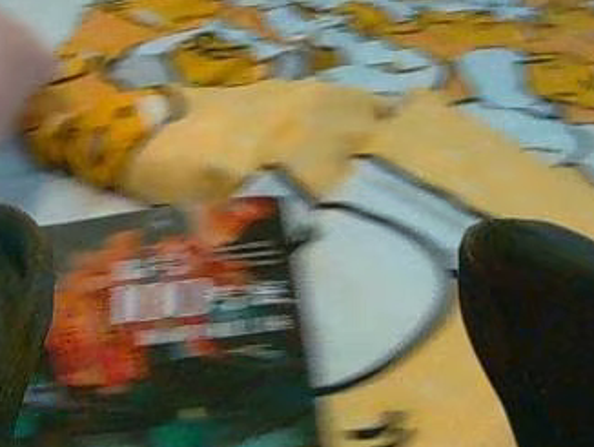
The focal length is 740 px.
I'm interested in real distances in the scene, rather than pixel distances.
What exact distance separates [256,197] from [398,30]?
466 mm

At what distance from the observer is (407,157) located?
42.0 centimetres

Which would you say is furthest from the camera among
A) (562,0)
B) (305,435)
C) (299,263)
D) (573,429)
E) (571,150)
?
(562,0)

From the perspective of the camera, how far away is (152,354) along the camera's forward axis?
12.05 inches

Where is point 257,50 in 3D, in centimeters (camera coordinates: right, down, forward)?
(-3.6, -15.5, 66.6)

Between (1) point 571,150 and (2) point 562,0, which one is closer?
(1) point 571,150

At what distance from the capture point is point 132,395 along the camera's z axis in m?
0.290

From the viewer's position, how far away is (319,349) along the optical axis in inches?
12.28

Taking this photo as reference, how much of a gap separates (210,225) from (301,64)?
0.311 m

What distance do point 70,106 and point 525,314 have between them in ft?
1.464

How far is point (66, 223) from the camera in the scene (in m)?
0.381

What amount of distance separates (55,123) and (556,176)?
0.305m

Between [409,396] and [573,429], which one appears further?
[409,396]

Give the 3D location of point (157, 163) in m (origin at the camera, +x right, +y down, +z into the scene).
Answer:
(-0.079, -0.034, 0.418)

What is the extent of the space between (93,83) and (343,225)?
0.861 feet

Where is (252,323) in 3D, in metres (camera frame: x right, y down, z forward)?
(-0.019, 0.042, 0.317)

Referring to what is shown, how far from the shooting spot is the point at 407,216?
38.0 centimetres

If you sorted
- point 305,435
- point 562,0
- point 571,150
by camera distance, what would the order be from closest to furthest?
point 305,435, point 571,150, point 562,0

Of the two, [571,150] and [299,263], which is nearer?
[299,263]

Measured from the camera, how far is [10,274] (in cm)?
8.3

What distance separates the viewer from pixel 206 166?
407 millimetres

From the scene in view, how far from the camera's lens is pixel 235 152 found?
413mm

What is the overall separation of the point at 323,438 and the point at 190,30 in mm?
504
